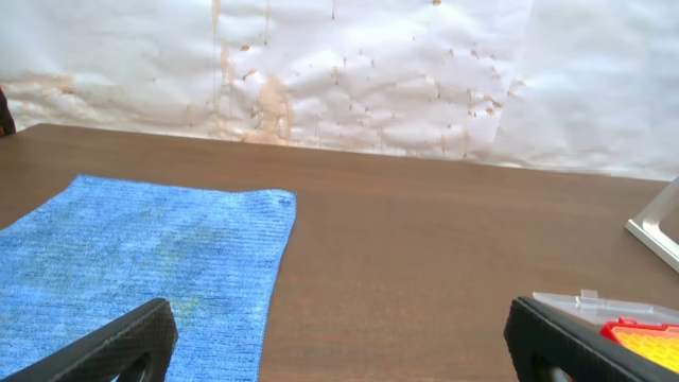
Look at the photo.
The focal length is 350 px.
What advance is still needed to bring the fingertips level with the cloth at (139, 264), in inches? 7.2 in
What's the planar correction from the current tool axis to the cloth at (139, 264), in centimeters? left 20.1 cm, down 13.9 cm
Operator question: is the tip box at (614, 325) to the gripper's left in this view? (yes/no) no
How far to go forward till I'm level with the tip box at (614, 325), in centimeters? 11.4 cm
